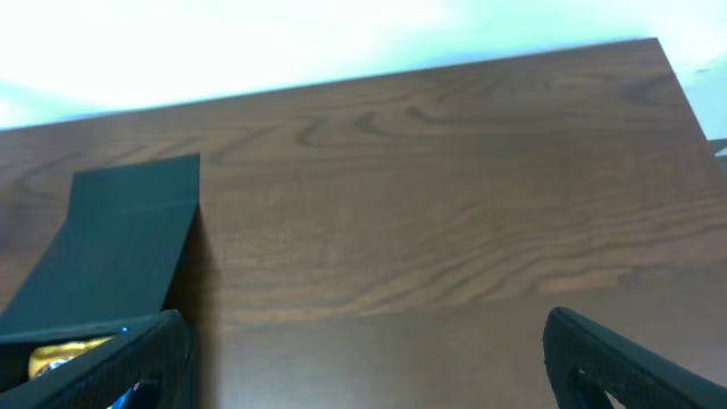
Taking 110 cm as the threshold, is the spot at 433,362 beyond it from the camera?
nope

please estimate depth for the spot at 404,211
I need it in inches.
Its depth is about 19.6 in.

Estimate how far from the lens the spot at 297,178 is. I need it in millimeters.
Its depth is about 530 mm.

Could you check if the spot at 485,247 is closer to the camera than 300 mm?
nope

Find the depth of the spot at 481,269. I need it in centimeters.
46.4 cm.

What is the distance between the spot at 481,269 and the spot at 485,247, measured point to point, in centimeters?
3.0 cm

